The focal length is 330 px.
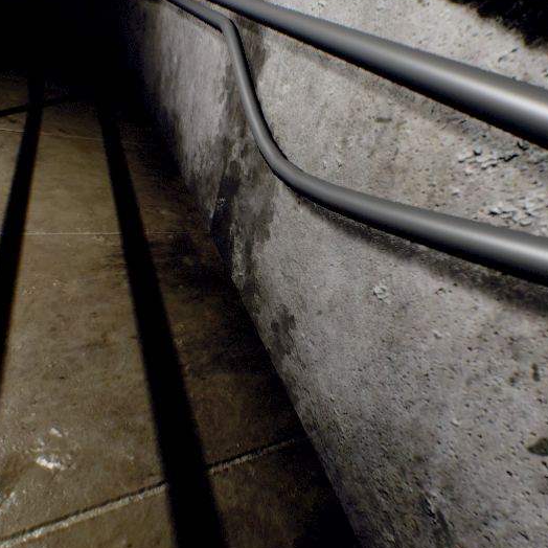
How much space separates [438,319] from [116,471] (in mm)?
972

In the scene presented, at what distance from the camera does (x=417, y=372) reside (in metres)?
0.82

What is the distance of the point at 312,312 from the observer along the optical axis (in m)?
1.17

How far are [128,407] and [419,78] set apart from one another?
4.03 feet

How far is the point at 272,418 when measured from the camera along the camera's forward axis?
4.14 ft

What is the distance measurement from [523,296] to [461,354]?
176 mm

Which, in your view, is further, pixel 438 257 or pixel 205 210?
pixel 205 210

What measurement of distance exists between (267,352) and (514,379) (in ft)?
3.18

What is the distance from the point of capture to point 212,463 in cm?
109

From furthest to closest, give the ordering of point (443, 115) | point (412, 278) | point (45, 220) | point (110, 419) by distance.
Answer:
point (45, 220) → point (110, 419) → point (412, 278) → point (443, 115)

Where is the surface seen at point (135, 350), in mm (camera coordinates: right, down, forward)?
(-536, 292, 1289)

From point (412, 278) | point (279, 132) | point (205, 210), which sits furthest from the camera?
point (205, 210)

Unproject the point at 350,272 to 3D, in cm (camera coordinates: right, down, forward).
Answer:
(22, -1, 99)

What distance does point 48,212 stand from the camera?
1.72 meters

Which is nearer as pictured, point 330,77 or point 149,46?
point 330,77

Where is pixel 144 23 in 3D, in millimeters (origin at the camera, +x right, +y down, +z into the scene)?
(-1237, -2398, 3002)

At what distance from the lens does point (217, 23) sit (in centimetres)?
144

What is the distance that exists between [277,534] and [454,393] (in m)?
0.67

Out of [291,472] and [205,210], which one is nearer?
[291,472]

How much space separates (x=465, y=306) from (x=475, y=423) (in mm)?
234

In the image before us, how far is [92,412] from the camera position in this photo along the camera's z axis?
1083mm

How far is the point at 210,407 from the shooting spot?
4.00ft

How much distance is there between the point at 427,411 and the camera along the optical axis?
0.81 m
